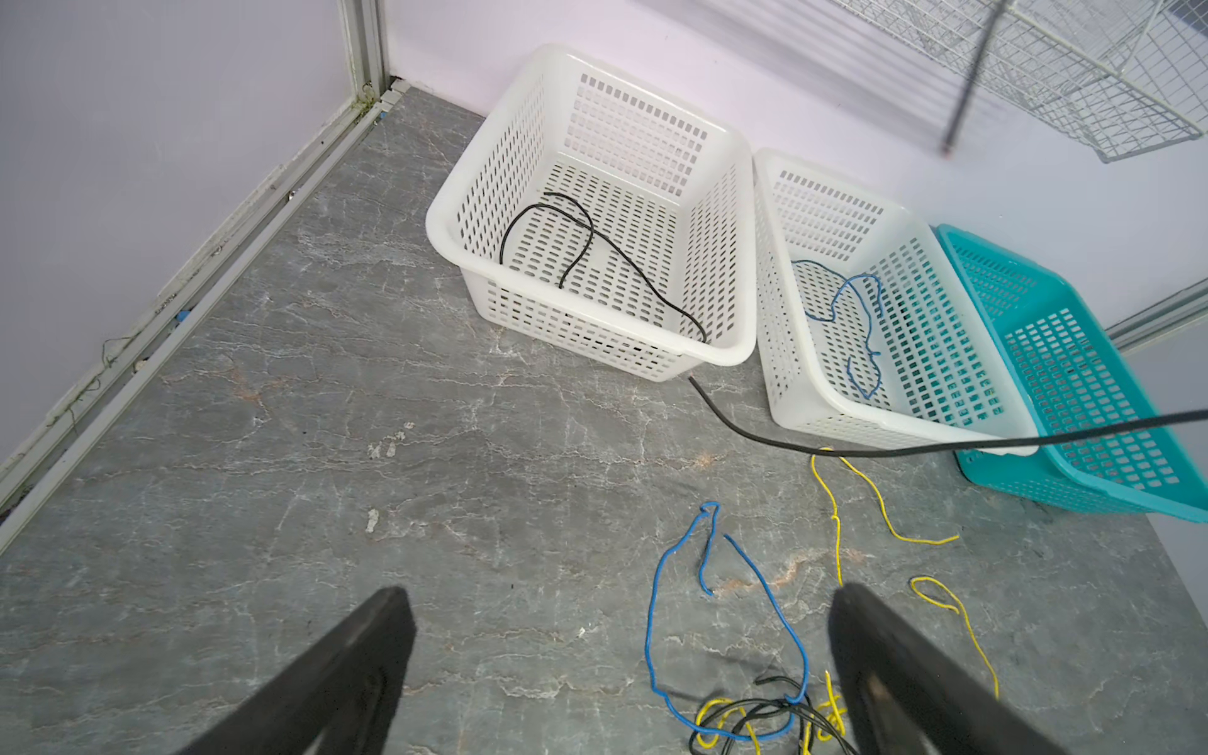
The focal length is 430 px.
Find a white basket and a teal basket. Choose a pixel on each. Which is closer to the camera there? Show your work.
White basket: at (581, 132), depth ≈ 53.3 cm
Teal basket: at (1013, 302), depth ≈ 65.8 cm
Comparison: 53.3 < 65.8
Closer to the camera: white basket
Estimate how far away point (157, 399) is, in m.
0.285
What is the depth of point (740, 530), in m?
0.376
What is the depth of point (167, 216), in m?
0.345
